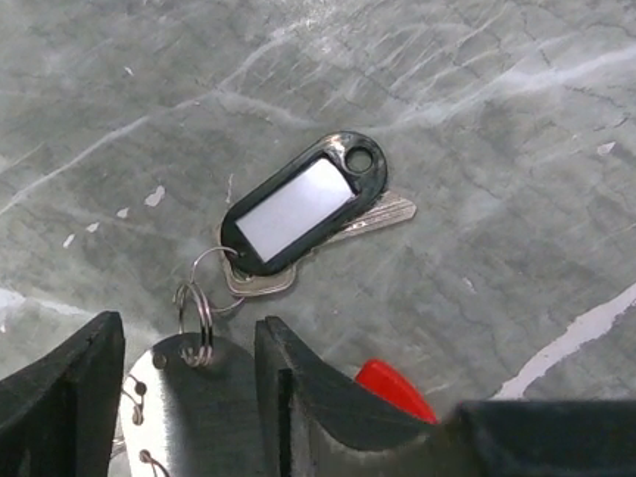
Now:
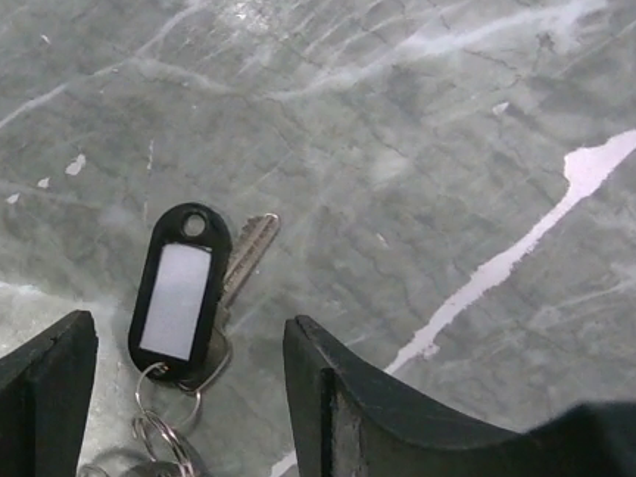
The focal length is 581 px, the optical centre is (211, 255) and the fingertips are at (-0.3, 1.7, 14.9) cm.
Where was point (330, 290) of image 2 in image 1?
[412, 335]
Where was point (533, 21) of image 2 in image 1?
out of view
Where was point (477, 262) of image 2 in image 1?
[575, 313]
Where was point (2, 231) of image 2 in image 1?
[81, 259]
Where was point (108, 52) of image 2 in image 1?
[190, 85]
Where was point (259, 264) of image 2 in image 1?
[338, 304]
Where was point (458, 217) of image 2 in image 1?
[554, 263]
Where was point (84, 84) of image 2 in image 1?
[166, 116]
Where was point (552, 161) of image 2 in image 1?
out of view
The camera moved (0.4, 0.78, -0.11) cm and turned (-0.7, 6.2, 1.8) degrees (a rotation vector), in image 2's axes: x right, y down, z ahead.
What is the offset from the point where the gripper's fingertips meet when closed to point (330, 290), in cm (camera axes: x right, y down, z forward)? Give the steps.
Same point in image 1: (412, 335)
Lens distortion: small
Without the rotation = (412, 335) rotated by (0.7, -6.2, -1.8) degrees = (346, 320)
Disparity in y = 320 - 290 = 30 px
Pixels from centre = 320 - 255 = 65 px
Depth = (focal length * move down - pixels from centre * move ahead) / disparity = (581 * 0.78 - 65 * (-0.11)) / 30 = (453.18 - (-7.15)) / 30 = 460.33 / 30 = 15.3 cm
Right of the camera = (x - centre x) * depth / focal length = (330 - 211) * 15.3 / 581 = 3.1 cm
Down from the camera = (y - centre y) * depth / focal length = (290 - 255) * 15.3 / 581 = 0.9 cm
From the fingertips = (right, down, depth) - fingertips = (3.1, 0.9, 15.3) - (-0.3, 1.7, 14.9) = (3.4, -0.8, 0.4) cm
Between the fingers? maybe
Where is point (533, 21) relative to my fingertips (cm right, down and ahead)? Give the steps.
Same point in image 1: out of view, so can't triangulate
Depth: about 14.6 cm
Right of the camera: about 8.2 cm
Down from the camera: about -6.0 cm
From the fingertips = (right, down, depth) - fingertips = (8.2, -6.0, 14.6) - (-0.3, 1.7, 14.9) = (8.5, -7.7, -0.3) cm
Between the fingers? no
